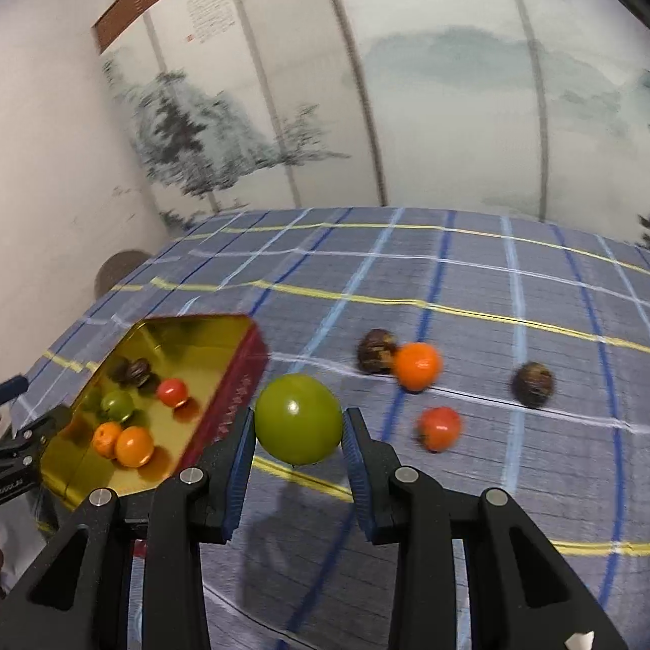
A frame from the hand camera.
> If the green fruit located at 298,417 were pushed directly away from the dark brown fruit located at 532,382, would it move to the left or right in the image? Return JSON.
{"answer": "left"}
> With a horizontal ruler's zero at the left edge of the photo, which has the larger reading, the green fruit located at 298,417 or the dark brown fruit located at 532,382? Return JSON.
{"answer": "the dark brown fruit"}
